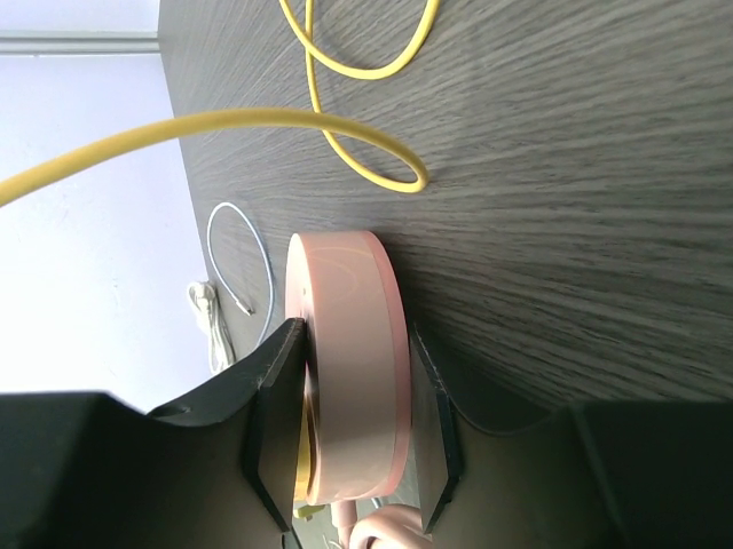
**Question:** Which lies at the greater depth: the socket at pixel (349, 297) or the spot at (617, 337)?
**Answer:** The socket at pixel (349, 297) sits farther back.

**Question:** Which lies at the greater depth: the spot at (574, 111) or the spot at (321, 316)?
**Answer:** The spot at (321, 316) sits farther back.

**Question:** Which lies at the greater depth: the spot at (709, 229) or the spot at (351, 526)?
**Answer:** The spot at (351, 526) sits farther back.

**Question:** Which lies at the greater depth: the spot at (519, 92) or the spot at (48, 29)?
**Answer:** The spot at (48, 29) sits farther back.

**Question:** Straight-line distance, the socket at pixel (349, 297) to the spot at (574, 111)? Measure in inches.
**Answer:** 3.0 in

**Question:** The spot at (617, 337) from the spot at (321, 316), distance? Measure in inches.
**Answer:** 3.0 in

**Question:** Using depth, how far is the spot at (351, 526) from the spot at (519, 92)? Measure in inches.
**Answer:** Somewhere around 6.7 in.

